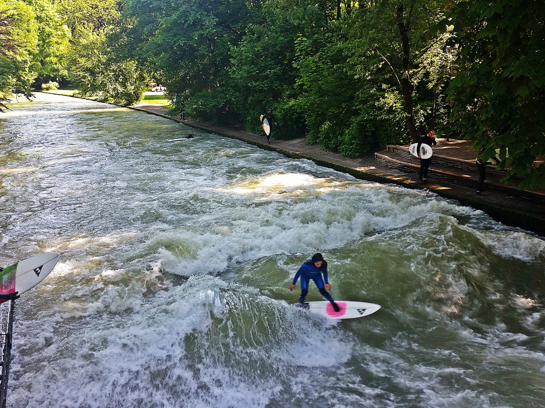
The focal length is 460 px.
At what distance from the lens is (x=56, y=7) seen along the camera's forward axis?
58862 millimetres

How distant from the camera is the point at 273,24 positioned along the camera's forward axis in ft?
77.3

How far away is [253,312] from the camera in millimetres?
7189

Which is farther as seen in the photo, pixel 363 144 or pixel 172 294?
pixel 363 144

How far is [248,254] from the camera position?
9417mm

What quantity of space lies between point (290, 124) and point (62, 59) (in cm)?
5583

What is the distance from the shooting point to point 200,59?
27.6 m

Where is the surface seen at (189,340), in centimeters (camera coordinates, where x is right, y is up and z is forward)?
(-118, -196, 653)

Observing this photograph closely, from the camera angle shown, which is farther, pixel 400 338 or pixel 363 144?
pixel 363 144

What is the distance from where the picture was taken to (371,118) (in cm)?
1667

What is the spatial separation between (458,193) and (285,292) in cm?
633

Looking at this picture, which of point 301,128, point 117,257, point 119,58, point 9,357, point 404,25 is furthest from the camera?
point 119,58

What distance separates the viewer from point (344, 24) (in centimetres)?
1571

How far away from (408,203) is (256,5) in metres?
20.2

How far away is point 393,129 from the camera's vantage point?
16.6 m

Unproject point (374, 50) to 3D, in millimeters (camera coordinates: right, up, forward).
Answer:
(3301, 4964, 14757)

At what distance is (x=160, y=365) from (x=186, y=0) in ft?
80.8

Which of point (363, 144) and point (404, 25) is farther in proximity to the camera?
point (363, 144)

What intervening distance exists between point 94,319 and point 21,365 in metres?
1.21

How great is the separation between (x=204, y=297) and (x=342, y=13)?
18.6m

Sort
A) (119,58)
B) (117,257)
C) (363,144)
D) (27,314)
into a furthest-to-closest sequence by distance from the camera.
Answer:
(119,58)
(363,144)
(117,257)
(27,314)

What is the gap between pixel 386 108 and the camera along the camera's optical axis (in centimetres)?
1621

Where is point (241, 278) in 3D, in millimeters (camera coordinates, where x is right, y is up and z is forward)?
(-567, -1376, 8409)
